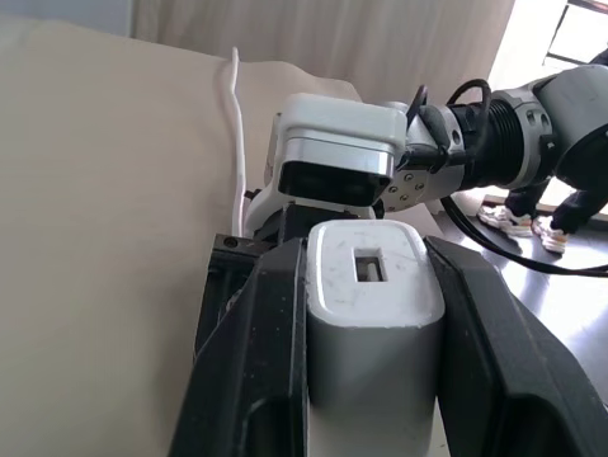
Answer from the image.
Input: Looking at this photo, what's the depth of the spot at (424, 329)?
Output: Roughly 76 mm.
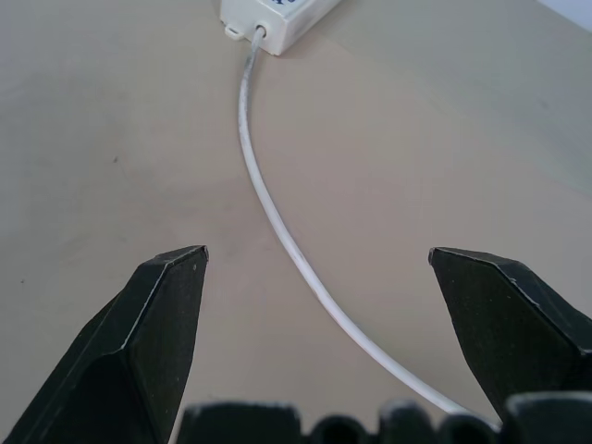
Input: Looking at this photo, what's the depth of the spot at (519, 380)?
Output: Roughly 68 mm.
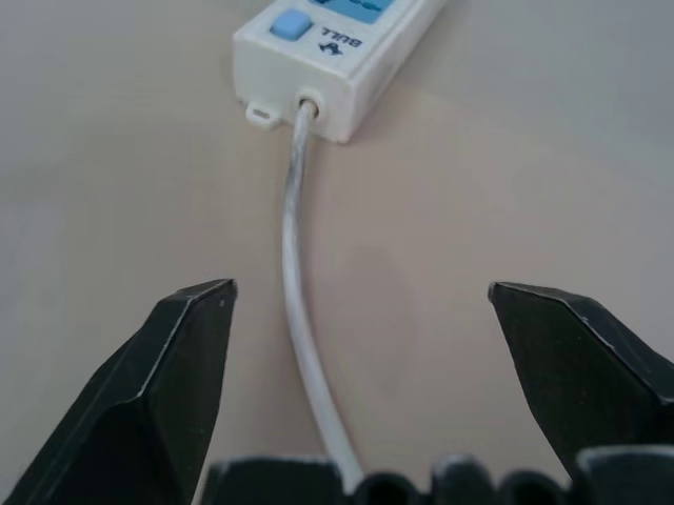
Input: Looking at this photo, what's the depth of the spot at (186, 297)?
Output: Roughly 77 mm.
